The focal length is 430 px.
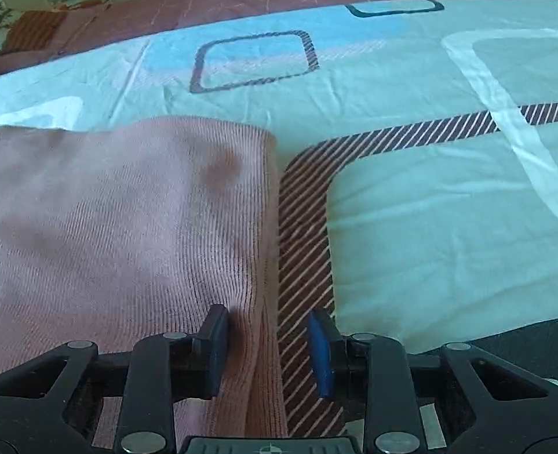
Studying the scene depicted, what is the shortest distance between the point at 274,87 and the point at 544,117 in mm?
201

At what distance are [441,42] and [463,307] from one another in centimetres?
26.6

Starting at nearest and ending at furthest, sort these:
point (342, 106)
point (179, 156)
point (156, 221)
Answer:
point (156, 221)
point (179, 156)
point (342, 106)

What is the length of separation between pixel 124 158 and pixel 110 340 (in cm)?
12.3

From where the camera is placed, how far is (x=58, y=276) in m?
0.172

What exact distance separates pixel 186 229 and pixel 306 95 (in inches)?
6.63

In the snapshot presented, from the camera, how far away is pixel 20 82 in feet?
1.409

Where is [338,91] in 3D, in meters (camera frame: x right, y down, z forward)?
(0.043, -0.098, 0.302)

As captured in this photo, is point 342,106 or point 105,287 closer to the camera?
point 105,287

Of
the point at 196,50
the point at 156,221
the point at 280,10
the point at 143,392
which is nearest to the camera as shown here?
the point at 143,392

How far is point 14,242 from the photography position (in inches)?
7.29

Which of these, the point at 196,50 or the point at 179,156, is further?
the point at 196,50

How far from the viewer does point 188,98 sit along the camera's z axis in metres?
0.326

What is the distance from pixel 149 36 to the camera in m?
0.445

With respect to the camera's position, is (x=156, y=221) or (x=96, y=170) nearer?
(x=156, y=221)

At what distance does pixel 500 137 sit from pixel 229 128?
0.548 ft

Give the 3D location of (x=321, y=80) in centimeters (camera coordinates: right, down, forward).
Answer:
(3.3, -11.1, 31.6)

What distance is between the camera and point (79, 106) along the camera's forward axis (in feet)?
1.145

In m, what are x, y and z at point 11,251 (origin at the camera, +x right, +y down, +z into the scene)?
(-0.129, 0.013, 0.181)

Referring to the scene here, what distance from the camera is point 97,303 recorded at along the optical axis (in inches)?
6.11

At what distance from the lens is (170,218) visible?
18.7 cm

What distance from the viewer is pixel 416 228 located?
20.9cm

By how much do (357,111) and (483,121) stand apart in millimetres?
86
